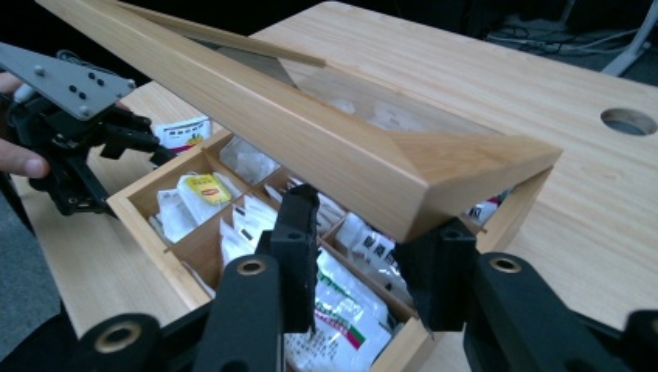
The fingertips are 6in off the table.
